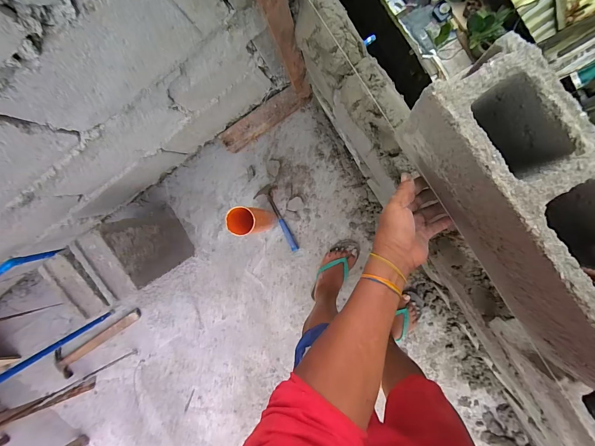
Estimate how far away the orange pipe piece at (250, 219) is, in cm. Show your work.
Edges: (225, 221), (276, 221)
True span across the view ~ 16.6 cm
Apparent span = 276 - 225 = 51 px
Focal length ~ 300 px
Depth = focal length * true span / apparent span = 300 * 16.6 / 51 = 97.6 cm
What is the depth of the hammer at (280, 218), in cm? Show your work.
Edges: (258, 191), (299, 248)
True span across the view ~ 26.2 cm
Apparent span = sqrt((299 - 258)**2 + (248 - 191)**2) = 70 px
Depth = focal length * true span / apparent span = 300 * 26.2 / 70 = 112.3 cm
